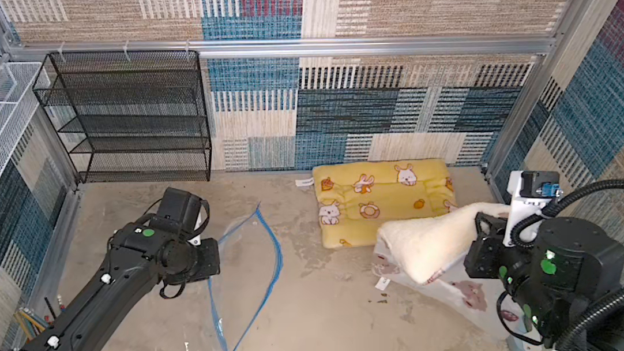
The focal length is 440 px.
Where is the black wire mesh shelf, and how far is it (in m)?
(122, 116), 1.108 m
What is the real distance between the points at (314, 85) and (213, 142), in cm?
30.4
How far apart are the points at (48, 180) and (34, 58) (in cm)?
33.3
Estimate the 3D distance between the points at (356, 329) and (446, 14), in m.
0.694
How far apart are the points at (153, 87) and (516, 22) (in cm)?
82.2
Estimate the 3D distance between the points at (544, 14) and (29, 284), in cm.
130.1
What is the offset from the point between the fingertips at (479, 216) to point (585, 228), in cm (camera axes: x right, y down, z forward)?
0.5, 1.1, -20.0
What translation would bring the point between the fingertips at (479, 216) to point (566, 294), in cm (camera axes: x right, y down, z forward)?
-1.2, 7.5, -19.8
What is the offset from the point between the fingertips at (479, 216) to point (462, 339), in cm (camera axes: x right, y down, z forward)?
11.0, 26.0, 29.8
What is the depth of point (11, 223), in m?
0.977
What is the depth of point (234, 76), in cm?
103.4
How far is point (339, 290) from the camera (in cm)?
100.1
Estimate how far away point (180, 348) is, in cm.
86.9
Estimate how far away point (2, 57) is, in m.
0.925
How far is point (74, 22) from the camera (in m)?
0.913
